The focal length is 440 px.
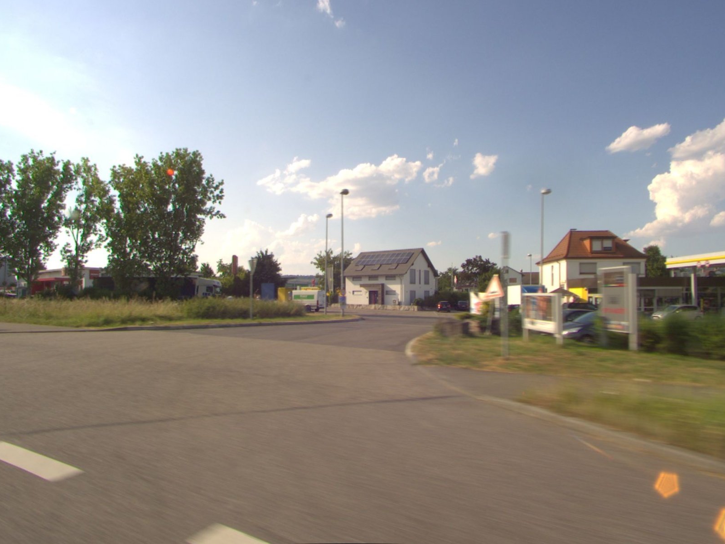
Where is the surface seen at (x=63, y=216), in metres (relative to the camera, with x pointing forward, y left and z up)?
(50.14, 34.48, 6.21)

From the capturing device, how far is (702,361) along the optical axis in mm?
9356

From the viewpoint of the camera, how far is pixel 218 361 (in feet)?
30.4

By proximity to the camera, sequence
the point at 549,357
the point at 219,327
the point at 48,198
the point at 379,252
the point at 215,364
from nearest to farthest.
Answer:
the point at 215,364
the point at 549,357
the point at 219,327
the point at 48,198
the point at 379,252

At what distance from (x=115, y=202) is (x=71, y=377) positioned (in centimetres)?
4947

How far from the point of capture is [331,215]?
3848 centimetres

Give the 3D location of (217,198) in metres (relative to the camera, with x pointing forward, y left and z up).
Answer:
(54.56, 18.03, 8.70)

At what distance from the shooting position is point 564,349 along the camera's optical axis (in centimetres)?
1089

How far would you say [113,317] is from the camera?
1904 cm

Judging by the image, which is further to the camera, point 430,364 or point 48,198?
point 48,198

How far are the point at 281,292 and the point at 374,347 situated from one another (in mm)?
30090

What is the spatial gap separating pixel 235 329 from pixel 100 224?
41303mm

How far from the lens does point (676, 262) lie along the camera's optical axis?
152 feet

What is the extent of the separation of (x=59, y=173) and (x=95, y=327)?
158 feet

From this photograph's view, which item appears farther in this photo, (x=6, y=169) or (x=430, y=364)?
(x=6, y=169)

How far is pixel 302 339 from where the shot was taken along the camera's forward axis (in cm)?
1404

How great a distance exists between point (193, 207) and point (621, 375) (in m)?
48.0

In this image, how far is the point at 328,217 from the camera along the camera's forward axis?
3879 cm

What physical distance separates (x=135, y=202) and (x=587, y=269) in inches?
2029

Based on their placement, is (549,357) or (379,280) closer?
(549,357)

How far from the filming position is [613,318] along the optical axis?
1109cm

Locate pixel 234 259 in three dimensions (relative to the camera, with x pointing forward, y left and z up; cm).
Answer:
(4897, 1419, 134)

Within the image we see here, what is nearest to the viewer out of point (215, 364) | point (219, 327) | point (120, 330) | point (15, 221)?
point (215, 364)
